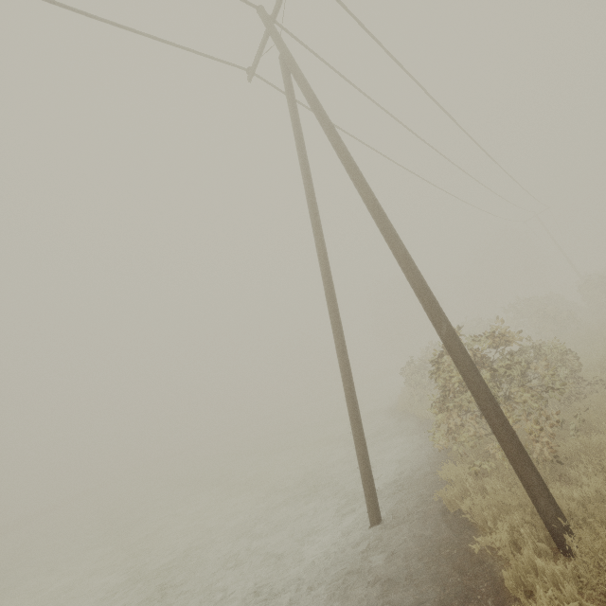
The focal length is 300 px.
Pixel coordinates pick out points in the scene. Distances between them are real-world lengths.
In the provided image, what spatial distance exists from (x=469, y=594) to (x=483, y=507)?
1592 mm

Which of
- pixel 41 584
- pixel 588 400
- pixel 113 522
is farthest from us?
pixel 113 522

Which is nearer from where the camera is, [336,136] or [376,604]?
[376,604]

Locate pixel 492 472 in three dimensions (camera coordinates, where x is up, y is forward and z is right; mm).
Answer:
(-3589, 6398, 4009)

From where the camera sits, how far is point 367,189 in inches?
232

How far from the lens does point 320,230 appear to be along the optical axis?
7.11 meters

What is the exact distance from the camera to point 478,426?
22.9 ft

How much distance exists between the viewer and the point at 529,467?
434 cm

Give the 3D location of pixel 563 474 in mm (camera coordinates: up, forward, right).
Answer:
(-3337, 5883, 5065)

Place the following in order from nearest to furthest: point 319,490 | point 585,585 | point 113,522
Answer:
point 585,585 → point 319,490 → point 113,522

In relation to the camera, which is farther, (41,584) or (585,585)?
(41,584)

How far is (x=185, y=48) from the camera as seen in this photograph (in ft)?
24.4

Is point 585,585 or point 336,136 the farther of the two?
point 336,136

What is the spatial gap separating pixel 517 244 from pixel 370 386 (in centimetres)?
3310

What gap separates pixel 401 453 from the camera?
11.0 m

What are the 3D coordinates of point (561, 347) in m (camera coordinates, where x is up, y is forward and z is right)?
(-1.30, 8.74, 7.44)

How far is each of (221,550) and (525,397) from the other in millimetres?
9345

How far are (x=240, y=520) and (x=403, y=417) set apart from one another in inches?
379

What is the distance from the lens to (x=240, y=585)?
6734mm

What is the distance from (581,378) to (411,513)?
20.6ft
